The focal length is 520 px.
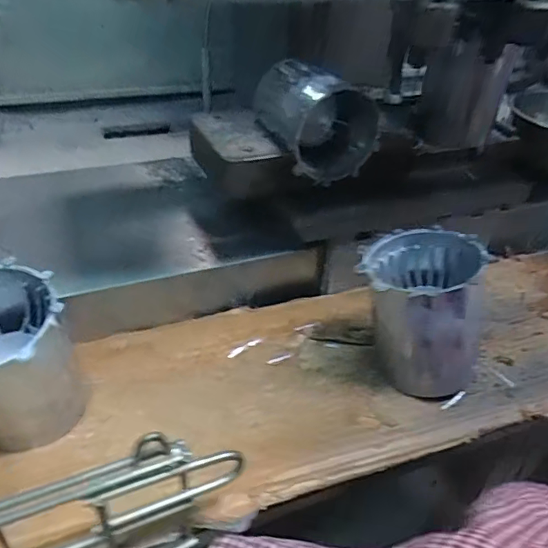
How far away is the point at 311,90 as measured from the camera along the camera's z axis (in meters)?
0.482

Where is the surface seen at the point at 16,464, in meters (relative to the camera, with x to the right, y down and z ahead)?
(-0.189, 0.140, 0.383)

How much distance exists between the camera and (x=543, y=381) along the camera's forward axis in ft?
1.510

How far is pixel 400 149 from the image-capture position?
0.558m

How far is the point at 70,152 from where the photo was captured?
3.220 feet

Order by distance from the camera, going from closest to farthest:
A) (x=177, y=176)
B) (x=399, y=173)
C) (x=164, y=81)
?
(x=399, y=173), (x=177, y=176), (x=164, y=81)

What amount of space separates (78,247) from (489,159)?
459 millimetres

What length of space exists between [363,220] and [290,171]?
0.293ft

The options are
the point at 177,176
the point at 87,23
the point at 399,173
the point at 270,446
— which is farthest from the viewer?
the point at 87,23

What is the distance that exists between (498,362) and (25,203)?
1.649 ft

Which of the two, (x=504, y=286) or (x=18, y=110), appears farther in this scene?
(x=18, y=110)

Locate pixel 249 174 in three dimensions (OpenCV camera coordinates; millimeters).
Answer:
(-23, -95, 499)

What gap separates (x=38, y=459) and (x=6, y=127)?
0.837 meters

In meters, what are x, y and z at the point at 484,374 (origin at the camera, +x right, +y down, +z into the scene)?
(0.189, 0.090, 0.468)

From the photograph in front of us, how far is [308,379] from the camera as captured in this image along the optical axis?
45.7 centimetres

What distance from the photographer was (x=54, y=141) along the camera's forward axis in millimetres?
987

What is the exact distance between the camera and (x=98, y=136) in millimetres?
1027

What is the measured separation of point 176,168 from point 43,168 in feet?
1.462

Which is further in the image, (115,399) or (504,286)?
(504,286)

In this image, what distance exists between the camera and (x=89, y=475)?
0.922 ft

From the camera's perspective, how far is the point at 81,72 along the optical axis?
1126 mm

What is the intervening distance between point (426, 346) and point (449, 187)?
23.0cm

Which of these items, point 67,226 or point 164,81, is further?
point 164,81
